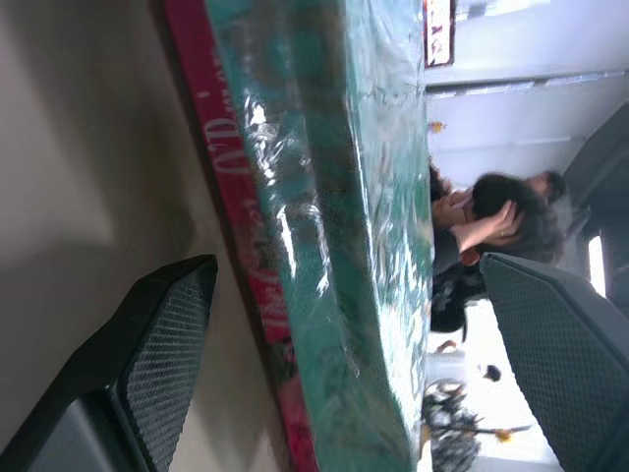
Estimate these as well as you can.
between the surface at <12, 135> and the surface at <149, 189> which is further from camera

surface at <149, 189>

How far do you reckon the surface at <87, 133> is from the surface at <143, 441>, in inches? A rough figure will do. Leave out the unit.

2

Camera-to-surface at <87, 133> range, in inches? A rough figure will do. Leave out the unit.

3

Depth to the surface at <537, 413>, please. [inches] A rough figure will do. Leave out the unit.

3

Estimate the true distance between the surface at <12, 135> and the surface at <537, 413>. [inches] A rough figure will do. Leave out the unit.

4

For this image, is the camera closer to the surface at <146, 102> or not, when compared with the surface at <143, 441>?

No.

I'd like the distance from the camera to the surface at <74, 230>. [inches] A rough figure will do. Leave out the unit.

3

